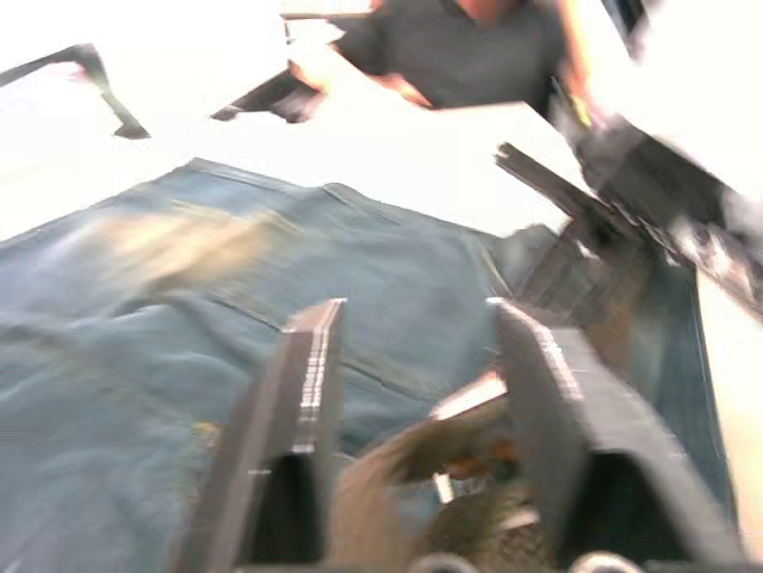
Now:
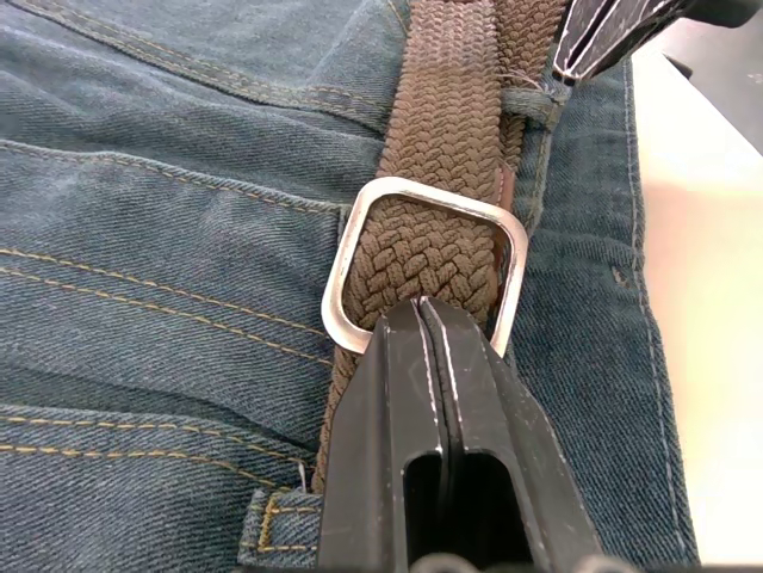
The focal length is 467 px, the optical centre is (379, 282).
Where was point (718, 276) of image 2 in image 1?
out of view
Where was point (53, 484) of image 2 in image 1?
out of view
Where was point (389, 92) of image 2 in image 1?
hidden
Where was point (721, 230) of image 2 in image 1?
out of view
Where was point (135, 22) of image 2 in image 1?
hidden
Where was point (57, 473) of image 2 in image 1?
out of view
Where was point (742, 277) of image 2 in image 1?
out of view
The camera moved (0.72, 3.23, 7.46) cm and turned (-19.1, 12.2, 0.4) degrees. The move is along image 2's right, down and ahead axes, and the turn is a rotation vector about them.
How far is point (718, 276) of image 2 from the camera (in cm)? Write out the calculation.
Same point in image 1: out of view, so can't triangulate
Estimated depth ≈ 15.9 cm
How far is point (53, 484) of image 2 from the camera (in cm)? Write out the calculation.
Same point in image 1: out of view, so can't triangulate
Estimated depth ≈ 8.5 cm
